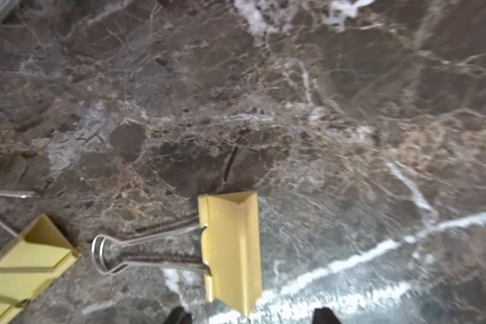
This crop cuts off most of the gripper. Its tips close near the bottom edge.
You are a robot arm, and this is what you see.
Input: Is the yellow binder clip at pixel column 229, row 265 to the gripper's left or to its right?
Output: left
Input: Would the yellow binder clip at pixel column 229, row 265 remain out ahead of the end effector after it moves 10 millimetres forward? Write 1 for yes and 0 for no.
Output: 1
